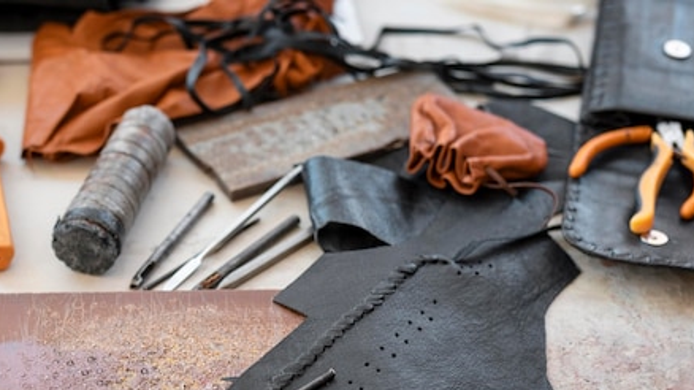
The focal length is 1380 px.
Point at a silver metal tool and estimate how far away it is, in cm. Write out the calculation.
Location: (230, 230)
Endpoints: (162, 289), (301, 165)
Size in pixels = sqrt((301 - 162)^2 + (289 - 165)^2) = 186 px
True size: about 14.0 cm
Depth = focal length * true size / size in pixels = 1380 * 14.0 / 186 = 103.9 cm
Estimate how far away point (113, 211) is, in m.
1.028
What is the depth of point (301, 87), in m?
1.221
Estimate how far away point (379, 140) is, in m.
1.145
